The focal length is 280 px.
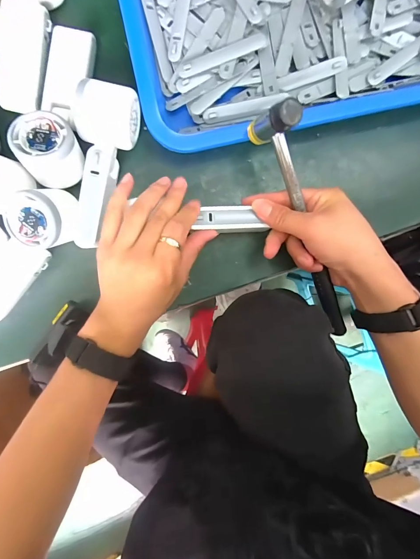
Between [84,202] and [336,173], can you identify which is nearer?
[84,202]

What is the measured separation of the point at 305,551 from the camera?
0.745 feet

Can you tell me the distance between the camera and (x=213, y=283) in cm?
34.6

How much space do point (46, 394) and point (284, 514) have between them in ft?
0.816

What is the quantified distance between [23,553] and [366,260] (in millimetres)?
383

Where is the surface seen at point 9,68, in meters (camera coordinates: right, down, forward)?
(-0.210, -0.220, 0.297)

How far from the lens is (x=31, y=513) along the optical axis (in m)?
0.237

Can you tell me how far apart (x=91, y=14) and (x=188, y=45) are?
121 mm

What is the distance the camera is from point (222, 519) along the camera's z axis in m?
0.265

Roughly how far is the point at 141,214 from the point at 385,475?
4.923 ft

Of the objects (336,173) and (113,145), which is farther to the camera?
(336,173)

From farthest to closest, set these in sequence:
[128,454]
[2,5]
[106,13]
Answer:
[128,454]
[106,13]
[2,5]

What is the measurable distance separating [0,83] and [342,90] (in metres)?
0.361

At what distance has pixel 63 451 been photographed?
0.251 meters

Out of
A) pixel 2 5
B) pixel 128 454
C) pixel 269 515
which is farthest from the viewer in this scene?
pixel 128 454

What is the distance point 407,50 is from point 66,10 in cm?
37.9

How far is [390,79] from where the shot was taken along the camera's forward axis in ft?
1.048

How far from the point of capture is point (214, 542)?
0.245 meters

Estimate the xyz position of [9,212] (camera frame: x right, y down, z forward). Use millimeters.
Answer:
(-198, -66, 281)

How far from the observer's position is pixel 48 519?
25.4 centimetres

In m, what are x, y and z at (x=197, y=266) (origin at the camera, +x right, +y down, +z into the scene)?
(-0.016, -0.015, 0.340)

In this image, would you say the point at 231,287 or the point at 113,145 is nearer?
the point at 113,145

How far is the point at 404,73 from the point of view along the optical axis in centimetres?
31.7
